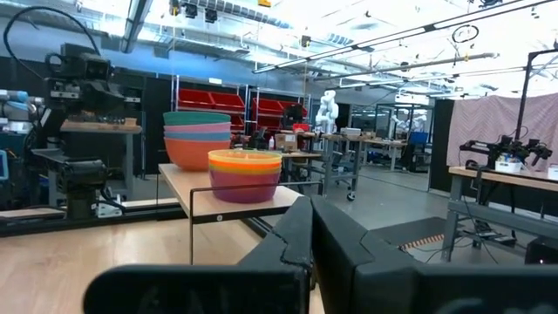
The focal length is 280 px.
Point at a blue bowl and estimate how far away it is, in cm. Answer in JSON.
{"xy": [190, 136], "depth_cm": 56.2}
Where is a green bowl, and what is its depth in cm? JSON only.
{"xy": [177, 118], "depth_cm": 56.2}
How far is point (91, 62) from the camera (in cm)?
56.2
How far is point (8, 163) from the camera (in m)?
2.071
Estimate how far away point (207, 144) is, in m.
0.583
